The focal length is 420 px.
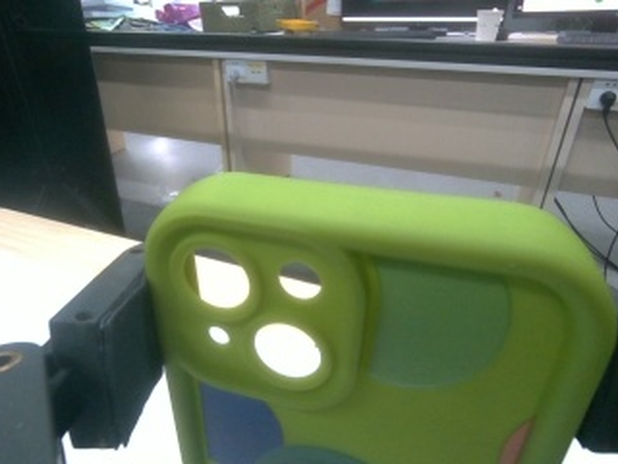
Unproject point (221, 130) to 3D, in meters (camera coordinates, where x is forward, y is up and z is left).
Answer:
(1.727, 0.420, 0.365)

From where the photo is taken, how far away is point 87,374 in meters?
0.06

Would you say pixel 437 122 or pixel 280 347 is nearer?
pixel 280 347

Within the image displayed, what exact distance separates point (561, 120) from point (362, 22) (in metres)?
0.86

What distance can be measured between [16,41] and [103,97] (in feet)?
2.18

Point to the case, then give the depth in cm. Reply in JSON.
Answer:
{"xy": [389, 339], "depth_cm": 6.2}

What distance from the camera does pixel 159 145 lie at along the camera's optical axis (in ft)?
8.99

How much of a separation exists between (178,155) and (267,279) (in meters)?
2.69

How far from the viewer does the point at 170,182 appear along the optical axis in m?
2.21

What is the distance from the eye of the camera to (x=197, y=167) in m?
2.41

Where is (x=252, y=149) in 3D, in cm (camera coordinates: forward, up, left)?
(175.0, 34.3, 23.9)

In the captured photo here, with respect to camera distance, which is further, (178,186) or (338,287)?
(178,186)

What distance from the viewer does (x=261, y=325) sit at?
0.217ft

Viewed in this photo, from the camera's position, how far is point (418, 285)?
0.187 feet

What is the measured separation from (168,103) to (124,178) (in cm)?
70.8

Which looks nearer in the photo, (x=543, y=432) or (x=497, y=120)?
(x=543, y=432)

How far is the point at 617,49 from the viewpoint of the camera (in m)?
0.94

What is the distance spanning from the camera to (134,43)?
1194mm
